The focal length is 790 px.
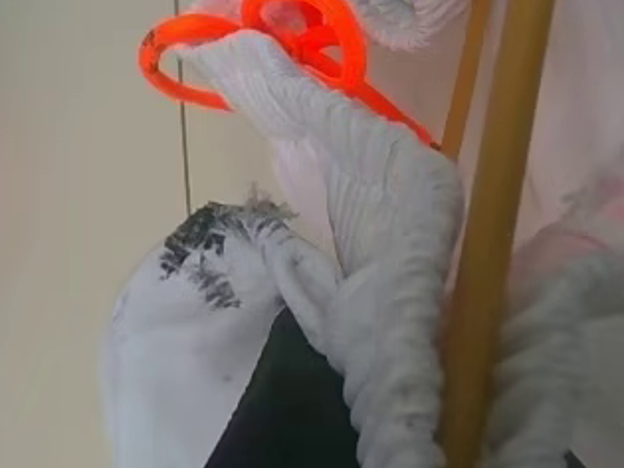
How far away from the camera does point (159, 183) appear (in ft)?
1.117

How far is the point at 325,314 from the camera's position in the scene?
71 mm

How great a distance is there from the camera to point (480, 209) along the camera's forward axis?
59 millimetres

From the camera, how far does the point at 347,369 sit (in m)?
0.065

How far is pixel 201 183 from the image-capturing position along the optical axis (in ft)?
1.068
